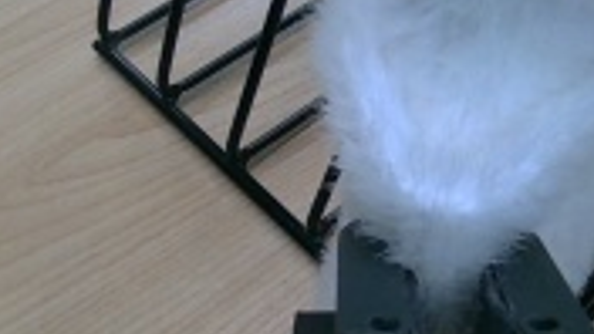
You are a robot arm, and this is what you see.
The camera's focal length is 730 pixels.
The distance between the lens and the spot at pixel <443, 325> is 9 centimeters.
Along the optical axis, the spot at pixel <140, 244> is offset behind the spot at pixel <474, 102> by 9 centimeters.
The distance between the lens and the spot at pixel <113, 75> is 23 centimeters.
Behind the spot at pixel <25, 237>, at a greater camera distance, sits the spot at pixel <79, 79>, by 3 centimeters.
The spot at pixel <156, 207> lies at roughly 20 centimeters from the camera.
